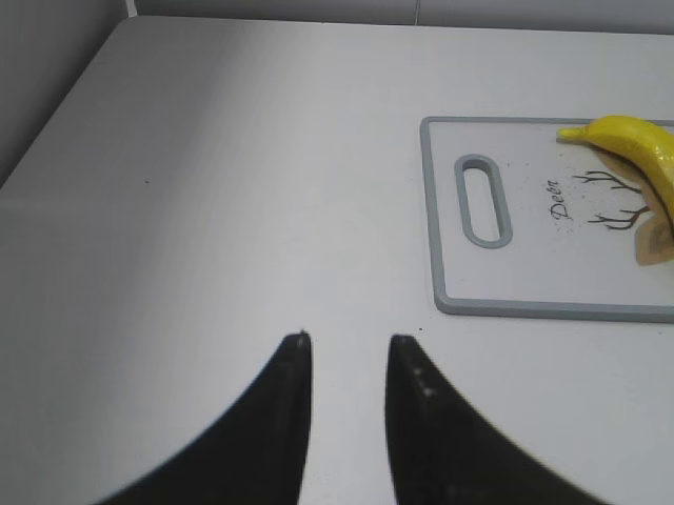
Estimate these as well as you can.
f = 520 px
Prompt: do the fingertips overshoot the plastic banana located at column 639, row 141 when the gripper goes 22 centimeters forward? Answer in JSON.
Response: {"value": false}

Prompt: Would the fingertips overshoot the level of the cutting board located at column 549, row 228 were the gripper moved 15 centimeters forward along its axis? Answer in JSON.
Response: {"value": false}

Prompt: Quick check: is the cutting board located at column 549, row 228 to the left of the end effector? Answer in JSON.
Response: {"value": false}

